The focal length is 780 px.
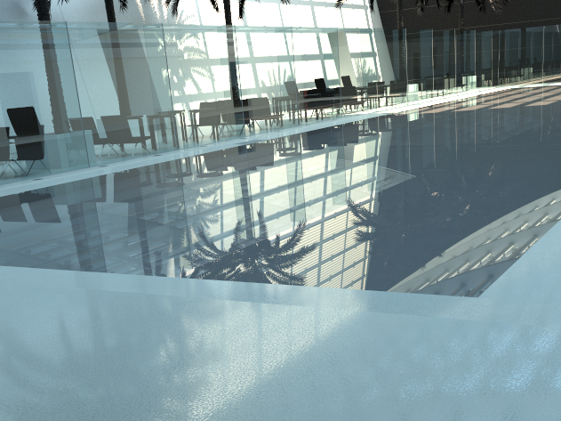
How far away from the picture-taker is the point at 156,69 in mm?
17305

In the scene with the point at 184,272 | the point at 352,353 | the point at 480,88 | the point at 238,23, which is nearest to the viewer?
the point at 352,353

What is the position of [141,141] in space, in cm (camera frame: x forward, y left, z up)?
(1686, 292, 140)

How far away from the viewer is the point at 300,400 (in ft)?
11.2

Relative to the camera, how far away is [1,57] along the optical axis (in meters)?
13.8

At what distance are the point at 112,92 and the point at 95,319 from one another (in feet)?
38.5

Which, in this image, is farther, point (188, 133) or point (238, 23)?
point (238, 23)

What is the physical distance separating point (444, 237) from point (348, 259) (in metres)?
1.03

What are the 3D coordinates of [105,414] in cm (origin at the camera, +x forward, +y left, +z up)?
(345, 80, -92)

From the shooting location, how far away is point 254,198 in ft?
32.6

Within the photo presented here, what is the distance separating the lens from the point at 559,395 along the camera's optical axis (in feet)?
10.6

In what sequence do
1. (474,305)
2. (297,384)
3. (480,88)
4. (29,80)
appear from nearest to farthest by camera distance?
(297,384), (474,305), (29,80), (480,88)

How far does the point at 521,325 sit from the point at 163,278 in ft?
9.79

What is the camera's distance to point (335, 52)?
24673 mm

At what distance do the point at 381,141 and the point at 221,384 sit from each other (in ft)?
42.6

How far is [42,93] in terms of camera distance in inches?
573

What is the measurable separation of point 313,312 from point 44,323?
1.76m

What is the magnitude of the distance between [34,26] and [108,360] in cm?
1150

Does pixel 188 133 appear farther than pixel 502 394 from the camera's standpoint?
Yes

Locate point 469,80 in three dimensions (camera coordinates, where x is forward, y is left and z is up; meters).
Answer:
(36.44, -8.58, 5.77)

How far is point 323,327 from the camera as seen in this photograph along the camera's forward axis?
443 centimetres

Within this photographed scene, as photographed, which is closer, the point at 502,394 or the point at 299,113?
the point at 502,394

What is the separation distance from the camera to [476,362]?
3.69m
